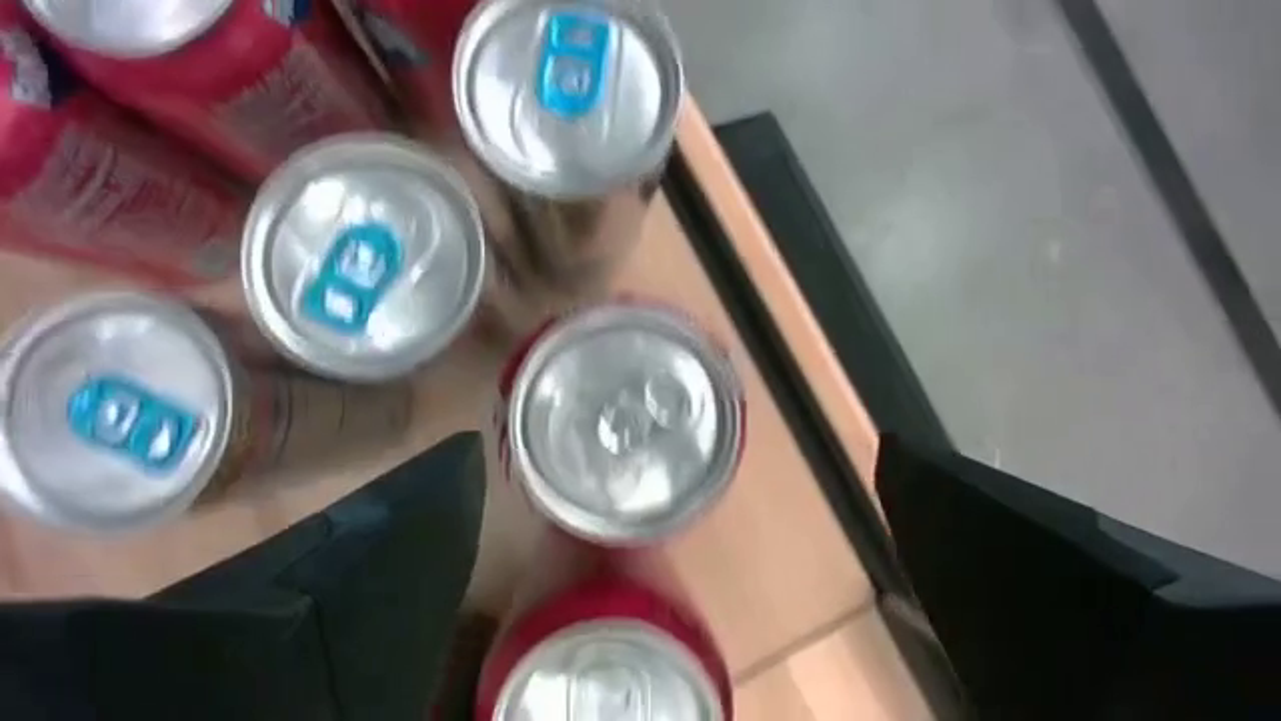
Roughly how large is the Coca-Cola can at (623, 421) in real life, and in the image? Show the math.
Actual span ≈ 5.8 cm
Opposite edges: (536, 334), (710, 508)
Span in pixels = sqrt((710 - 536)^2 + (508 - 334)^2) = 246 px
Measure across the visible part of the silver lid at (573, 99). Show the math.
Actual span ≈ 5.1 cm
Opposite edges: (455, 99), (681, 99)
Span in pixels = 681 - 455 = 226 px
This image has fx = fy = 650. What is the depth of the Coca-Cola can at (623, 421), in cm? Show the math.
Distance from the camera = focal length * actual span / span in pixels = 650 * 5.8 / 246 = 15.3 cm
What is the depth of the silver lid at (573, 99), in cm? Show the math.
Distance from the camera = focal length * actual span / span in pixels = 650 * 5.1 / 226 = 14.7 cm
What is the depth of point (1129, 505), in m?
1.22
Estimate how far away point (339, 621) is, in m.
0.06
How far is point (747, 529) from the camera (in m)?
0.28
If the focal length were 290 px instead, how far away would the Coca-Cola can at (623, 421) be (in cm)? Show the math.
Distance from the camera = focal length * actual span / span in pixels = 290 * 5.8 / 246 = 6.8 cm
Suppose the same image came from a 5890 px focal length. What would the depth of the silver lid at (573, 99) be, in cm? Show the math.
Distance from the camera = focal length * actual span / span in pixels = 5890 * 5.1 / 226 = 132.9 cm
